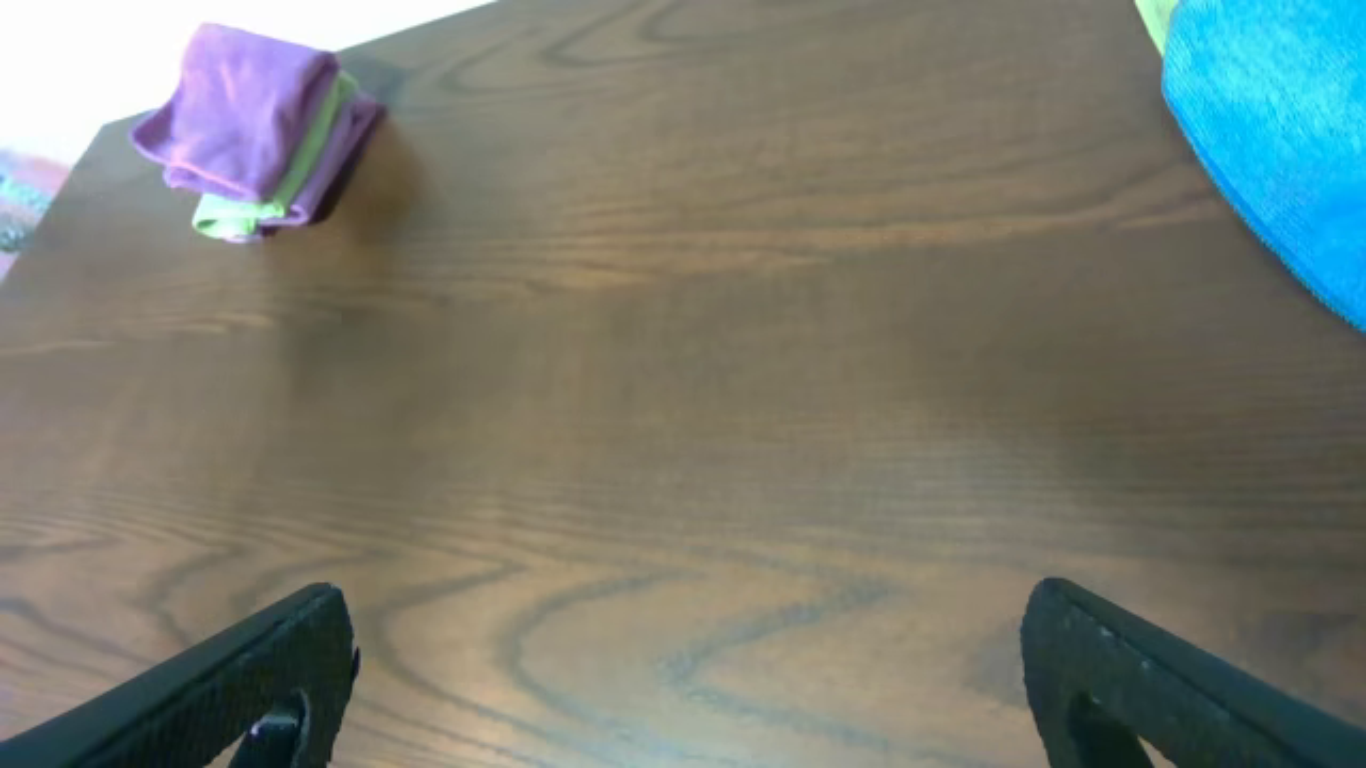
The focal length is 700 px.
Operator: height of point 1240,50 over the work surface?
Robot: 17 mm
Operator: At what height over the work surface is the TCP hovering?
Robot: 234 mm
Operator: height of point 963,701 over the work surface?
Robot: 0 mm
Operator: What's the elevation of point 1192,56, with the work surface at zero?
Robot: 17 mm
